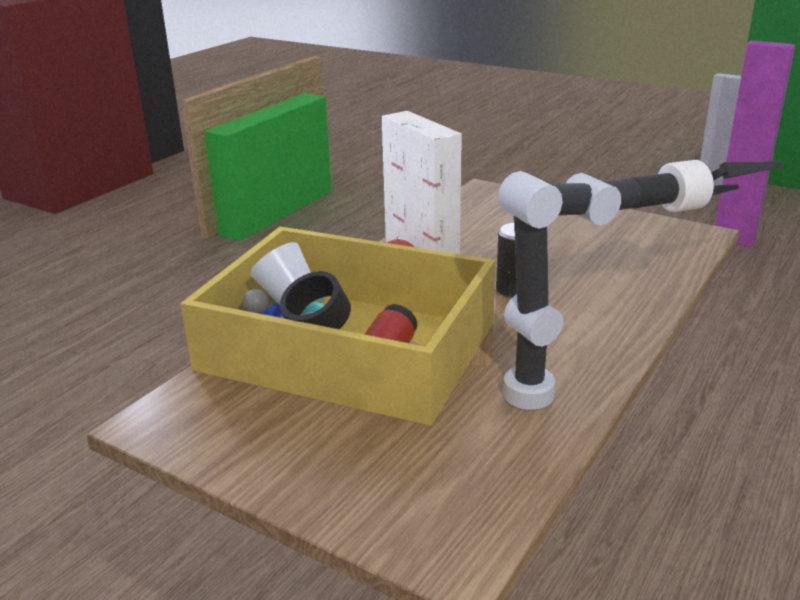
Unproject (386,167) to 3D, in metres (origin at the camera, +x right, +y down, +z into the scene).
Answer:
(-0.026, -0.252, 1.577)

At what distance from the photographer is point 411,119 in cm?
151.4

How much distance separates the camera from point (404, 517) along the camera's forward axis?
1009mm

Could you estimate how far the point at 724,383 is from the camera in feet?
8.303

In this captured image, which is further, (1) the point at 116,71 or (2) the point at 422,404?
(1) the point at 116,71

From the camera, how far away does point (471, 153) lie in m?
4.435

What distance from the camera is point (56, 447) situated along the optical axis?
7.645 ft

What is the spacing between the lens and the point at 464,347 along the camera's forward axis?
1.259 metres

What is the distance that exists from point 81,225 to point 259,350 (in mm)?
2787

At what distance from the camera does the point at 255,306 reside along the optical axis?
51.26 inches

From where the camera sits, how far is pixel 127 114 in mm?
4027

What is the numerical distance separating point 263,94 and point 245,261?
94.90 inches

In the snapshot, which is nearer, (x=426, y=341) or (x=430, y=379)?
(x=430, y=379)

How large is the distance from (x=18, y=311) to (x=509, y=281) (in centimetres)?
222.4

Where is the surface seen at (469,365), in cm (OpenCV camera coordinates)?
(10.8, 10.2, 129.6)

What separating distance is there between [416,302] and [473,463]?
40.3 centimetres

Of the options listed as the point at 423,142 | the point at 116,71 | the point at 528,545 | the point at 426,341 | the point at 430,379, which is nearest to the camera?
the point at 528,545
